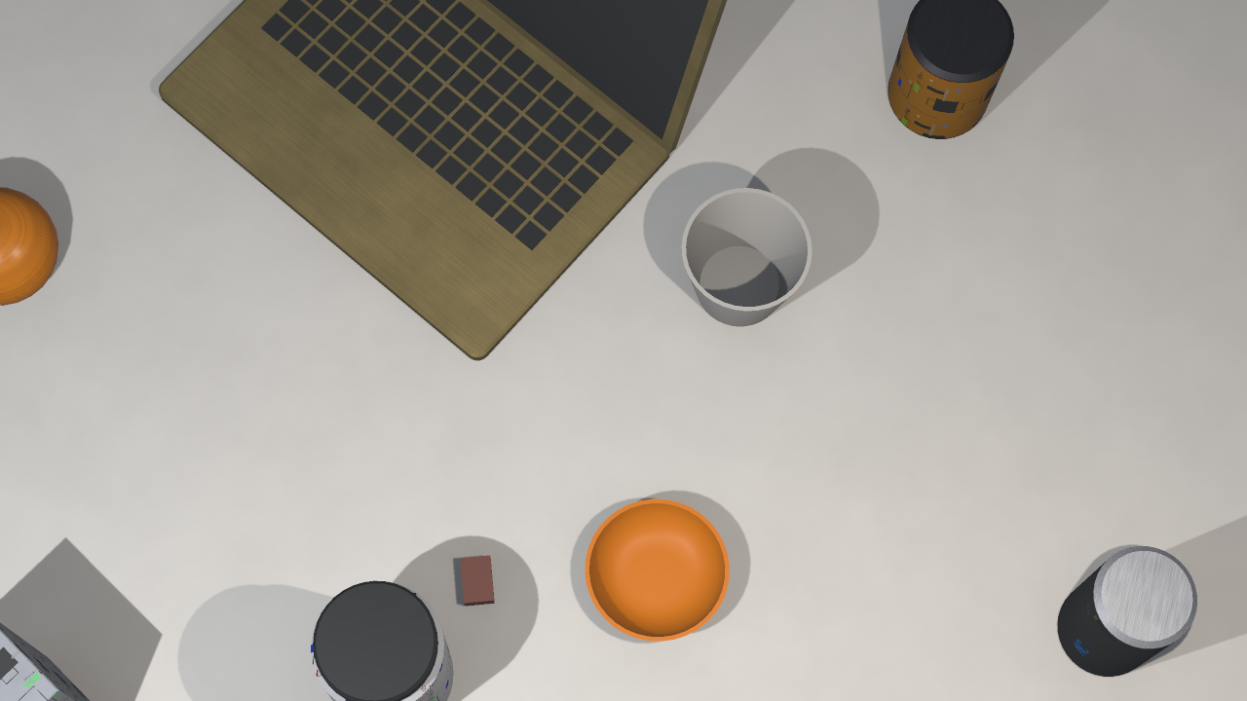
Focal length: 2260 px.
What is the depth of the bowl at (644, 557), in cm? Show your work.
True size ≈ 9.7 cm
Edge pixels: (606, 519), (707, 620)
Size in the image = √((707 - 606)² + (620 - 519)²) = 143 px
Distance from the camera = focal length × true size / size in the image = 2260 × 9.7 / 143 = 153.3 cm
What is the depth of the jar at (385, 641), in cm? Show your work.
True size ≈ 8.2 cm
Edge pixels: (312, 641), (445, 641)
Size in the image = 445 - 312 = 133 px
Distance from the camera = focal length × true size / size in the image = 2260 × 8.2 / 133 = 139.3 cm
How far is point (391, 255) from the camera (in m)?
1.604
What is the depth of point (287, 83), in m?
1.641
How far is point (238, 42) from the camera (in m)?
1.650
